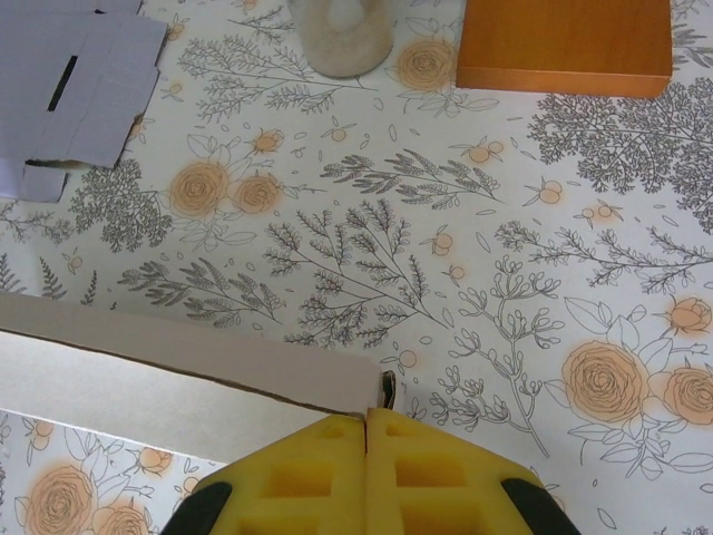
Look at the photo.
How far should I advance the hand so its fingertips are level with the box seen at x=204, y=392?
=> 1.0 centimeters.
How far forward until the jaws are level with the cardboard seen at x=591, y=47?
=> 21.7 centimeters.
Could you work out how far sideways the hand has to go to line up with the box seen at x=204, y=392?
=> Left: 3.8 centimeters.
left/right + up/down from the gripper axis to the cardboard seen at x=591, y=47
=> Right: 13.8 centimeters, up: 8.2 centimeters.
